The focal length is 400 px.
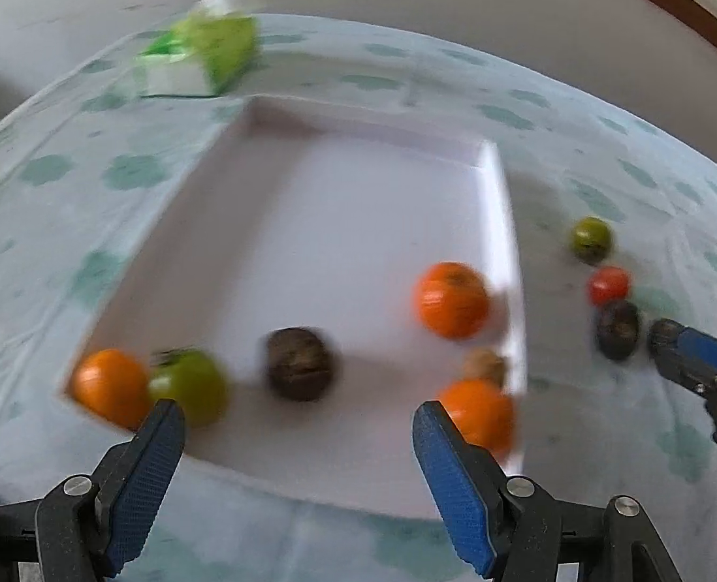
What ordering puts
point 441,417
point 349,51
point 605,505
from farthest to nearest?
point 349,51 > point 605,505 > point 441,417

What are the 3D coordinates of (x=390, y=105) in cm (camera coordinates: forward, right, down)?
(37.8, 3.8, -18.8)

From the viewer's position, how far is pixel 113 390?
14.6cm

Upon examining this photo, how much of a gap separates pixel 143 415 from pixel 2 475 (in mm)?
102

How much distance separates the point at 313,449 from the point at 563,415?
0.142 m

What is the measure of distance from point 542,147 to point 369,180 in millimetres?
219

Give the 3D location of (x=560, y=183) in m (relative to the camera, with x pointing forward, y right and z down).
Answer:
(0.340, 0.196, -0.101)

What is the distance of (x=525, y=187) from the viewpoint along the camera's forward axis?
0.324 m

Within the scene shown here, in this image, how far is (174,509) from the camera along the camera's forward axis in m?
0.148

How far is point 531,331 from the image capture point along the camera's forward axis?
0.770ft

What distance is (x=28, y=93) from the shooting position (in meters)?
1.029

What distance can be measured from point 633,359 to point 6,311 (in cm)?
42.8

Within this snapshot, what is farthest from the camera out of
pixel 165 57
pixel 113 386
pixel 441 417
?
pixel 165 57

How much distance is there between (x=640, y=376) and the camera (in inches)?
8.83

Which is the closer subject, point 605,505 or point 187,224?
point 605,505

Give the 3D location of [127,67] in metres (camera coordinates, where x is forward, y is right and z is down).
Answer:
(0.408, -0.293, -0.304)

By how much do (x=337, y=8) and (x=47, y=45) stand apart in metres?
1.020

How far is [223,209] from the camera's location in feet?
0.843

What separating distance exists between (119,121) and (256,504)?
14.58 inches

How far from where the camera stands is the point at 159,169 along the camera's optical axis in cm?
28.2

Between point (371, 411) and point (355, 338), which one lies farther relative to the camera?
point (355, 338)

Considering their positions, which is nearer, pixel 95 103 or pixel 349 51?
pixel 95 103

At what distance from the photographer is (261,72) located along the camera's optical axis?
40.2 centimetres
